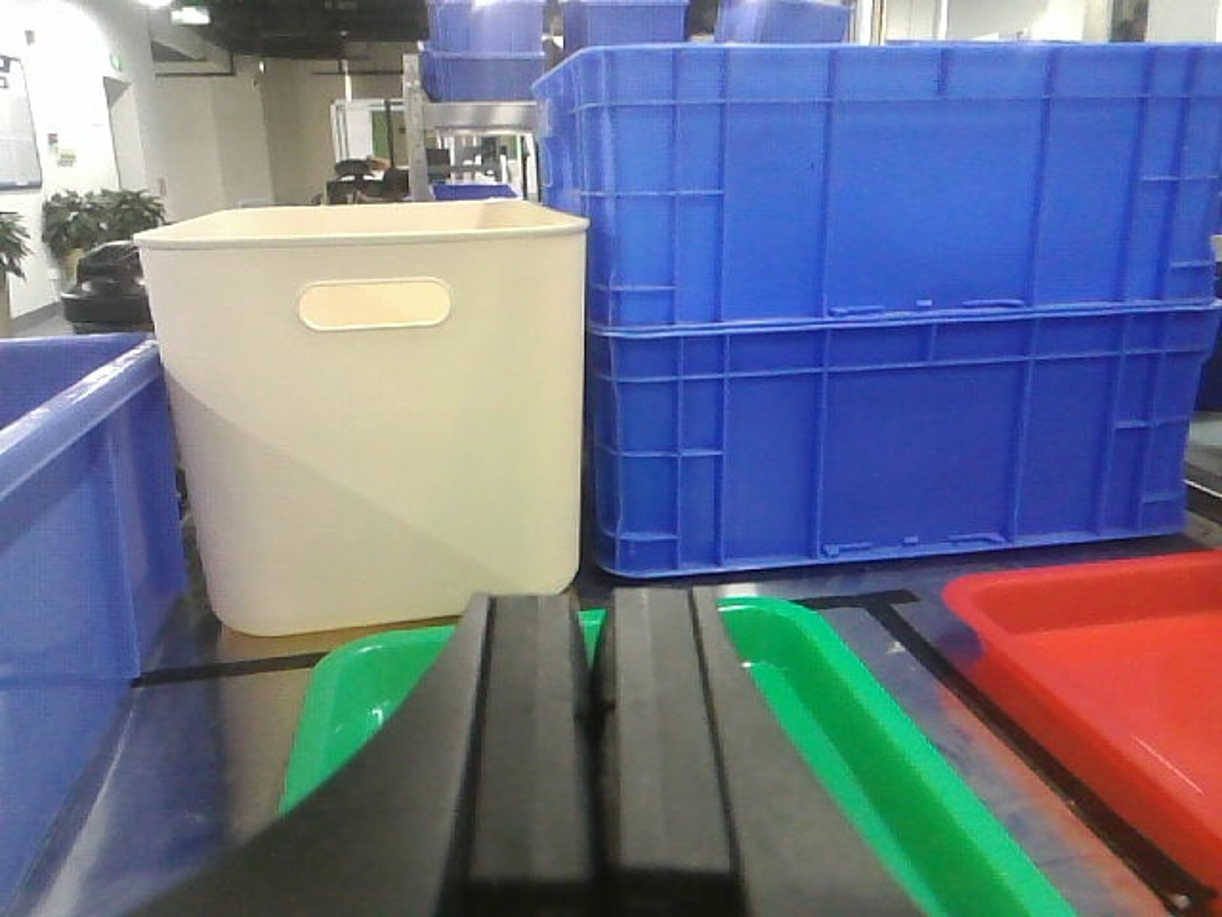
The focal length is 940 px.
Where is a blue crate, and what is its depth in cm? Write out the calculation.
Location: (753, 182)
Edge pixels: (877, 48), (888, 312)
Size in pixels = √((888 − 877)² + (312 − 48)²) = 264 px
Real size ≈ 15.2 cm
Distance from the camera = focal length × real size / size in pixels = 940 × 15.2 / 264 = 54.1 cm
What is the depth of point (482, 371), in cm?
51.5
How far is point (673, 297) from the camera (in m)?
0.559
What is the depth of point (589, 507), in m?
0.638
